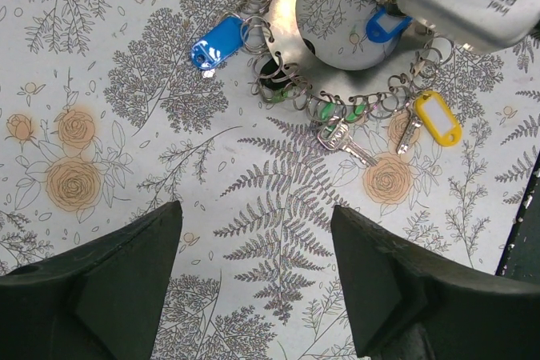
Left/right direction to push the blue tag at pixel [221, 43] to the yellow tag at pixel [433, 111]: right.
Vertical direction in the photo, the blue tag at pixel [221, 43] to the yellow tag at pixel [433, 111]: down.
